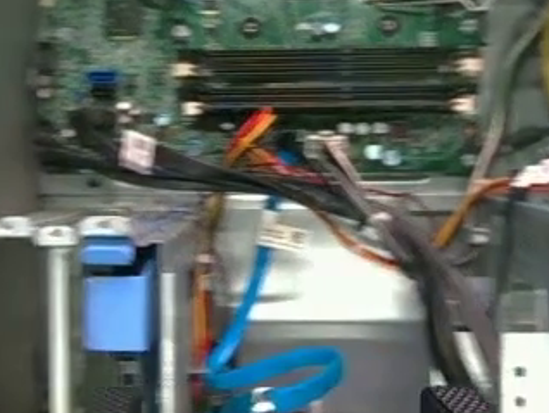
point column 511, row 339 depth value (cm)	23.6
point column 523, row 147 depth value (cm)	38.0
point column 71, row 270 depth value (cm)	24.6
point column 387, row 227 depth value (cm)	31.2
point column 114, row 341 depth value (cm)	24.4
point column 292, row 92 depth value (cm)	36.6
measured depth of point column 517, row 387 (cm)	23.8
